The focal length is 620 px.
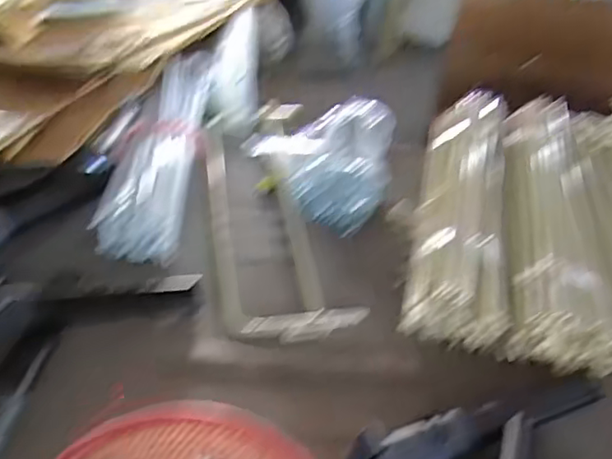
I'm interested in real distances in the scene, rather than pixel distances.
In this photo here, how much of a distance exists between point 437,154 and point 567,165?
24.5cm

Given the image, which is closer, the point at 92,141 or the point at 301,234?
the point at 301,234

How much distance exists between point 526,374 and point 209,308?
0.475m

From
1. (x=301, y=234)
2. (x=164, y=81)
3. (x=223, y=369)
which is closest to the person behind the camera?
(x=223, y=369)

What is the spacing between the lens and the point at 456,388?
2.995 feet

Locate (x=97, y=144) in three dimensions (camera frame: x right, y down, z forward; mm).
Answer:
(-401, -164, 1199)

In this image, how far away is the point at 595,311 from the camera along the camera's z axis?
886 mm

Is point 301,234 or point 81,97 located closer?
point 301,234

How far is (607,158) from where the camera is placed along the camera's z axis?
1.275m

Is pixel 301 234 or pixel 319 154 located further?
pixel 319 154

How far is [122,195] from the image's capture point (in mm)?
1030

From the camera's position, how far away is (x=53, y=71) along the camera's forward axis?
1.341 metres

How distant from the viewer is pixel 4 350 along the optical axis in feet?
2.698

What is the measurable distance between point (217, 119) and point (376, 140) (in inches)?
16.68

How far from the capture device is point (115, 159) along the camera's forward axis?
1200mm

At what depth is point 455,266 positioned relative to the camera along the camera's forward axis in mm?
930

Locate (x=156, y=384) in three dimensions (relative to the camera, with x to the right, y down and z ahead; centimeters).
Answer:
(-20.0, 20.8, 83.4)

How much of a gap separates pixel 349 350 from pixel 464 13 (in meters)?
2.032

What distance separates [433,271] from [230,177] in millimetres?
480

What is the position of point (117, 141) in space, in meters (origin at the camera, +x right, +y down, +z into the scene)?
(-0.367, -0.172, 1.212)

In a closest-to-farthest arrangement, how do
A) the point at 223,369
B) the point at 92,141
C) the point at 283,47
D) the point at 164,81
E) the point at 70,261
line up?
1. the point at 223,369
2. the point at 70,261
3. the point at 92,141
4. the point at 164,81
5. the point at 283,47

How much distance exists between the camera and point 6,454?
0.692 m

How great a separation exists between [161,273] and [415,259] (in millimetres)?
408
